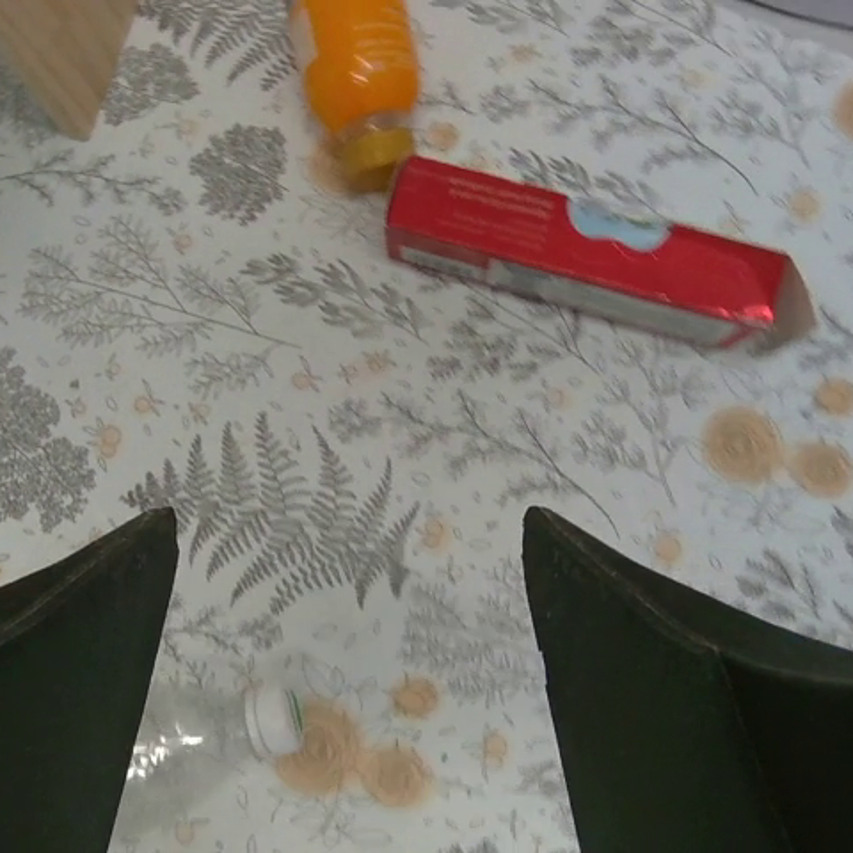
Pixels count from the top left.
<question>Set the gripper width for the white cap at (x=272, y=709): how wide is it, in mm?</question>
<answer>24 millimetres</answer>
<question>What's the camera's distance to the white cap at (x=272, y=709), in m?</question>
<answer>0.308 metres</answer>
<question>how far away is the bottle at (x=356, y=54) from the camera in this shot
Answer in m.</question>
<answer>0.345 metres</answer>
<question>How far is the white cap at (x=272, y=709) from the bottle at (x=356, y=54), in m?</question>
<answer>0.316 metres</answer>
